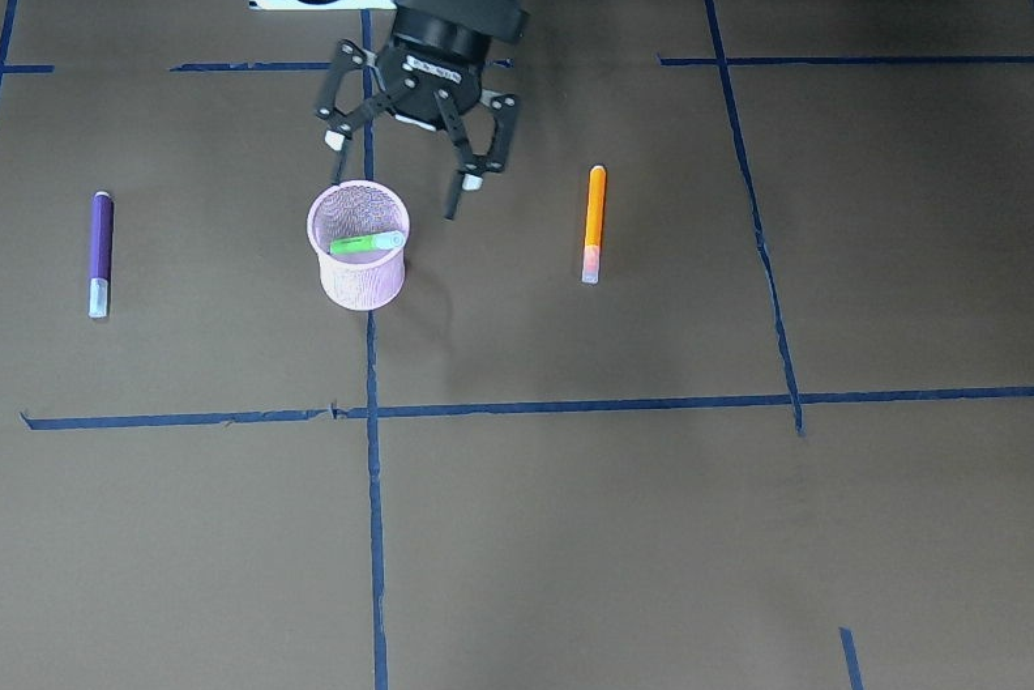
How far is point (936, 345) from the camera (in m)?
0.885
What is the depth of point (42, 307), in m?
0.858
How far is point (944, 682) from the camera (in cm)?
75.6
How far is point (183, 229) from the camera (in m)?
0.903
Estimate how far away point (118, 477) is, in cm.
80.3
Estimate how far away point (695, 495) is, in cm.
81.4
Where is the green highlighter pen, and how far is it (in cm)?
(355, 245), 85.5 cm
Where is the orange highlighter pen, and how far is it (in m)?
(593, 235), 0.914 m
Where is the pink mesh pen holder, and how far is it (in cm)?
(359, 241), 84.7 cm
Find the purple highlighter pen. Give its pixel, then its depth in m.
(102, 203), 0.900 m
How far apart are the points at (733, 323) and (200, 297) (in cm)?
52.2
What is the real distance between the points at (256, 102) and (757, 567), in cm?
67.7
